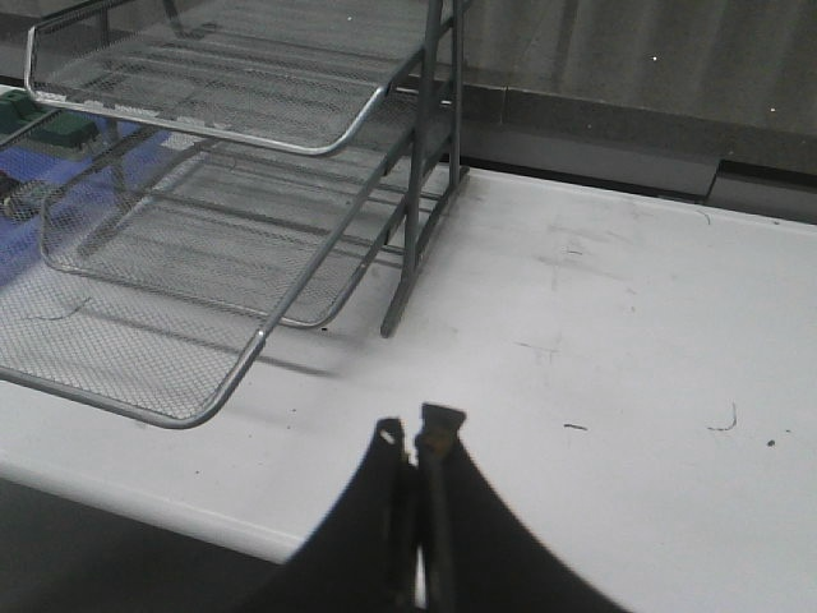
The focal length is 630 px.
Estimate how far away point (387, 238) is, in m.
0.469
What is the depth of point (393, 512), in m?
0.082
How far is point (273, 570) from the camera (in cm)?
35.7
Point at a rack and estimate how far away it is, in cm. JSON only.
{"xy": [234, 198], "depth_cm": 61.2}
